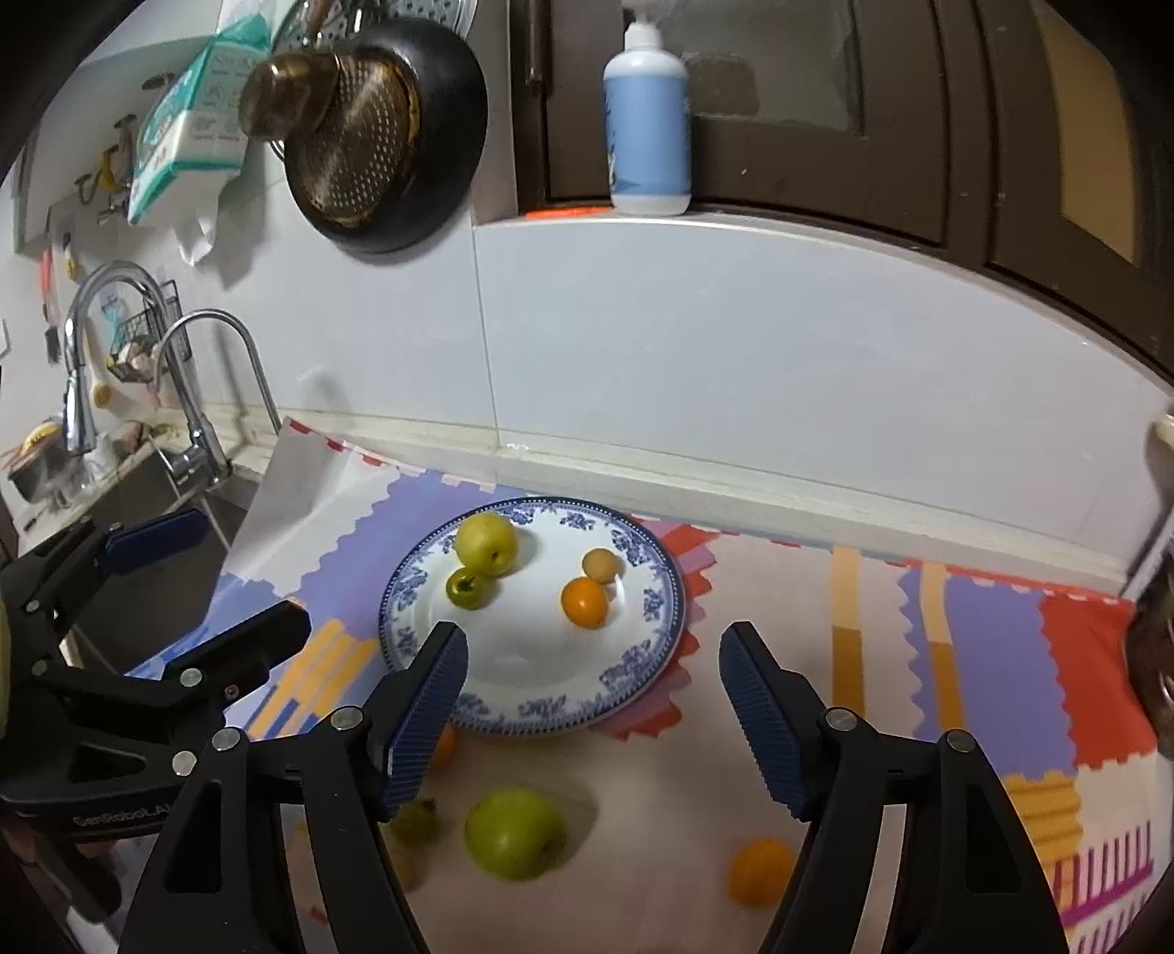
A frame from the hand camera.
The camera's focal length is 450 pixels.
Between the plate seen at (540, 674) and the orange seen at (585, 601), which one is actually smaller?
the orange

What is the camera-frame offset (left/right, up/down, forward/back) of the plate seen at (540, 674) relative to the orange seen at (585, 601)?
2.8cm left, 4.4cm down, 2.0cm back

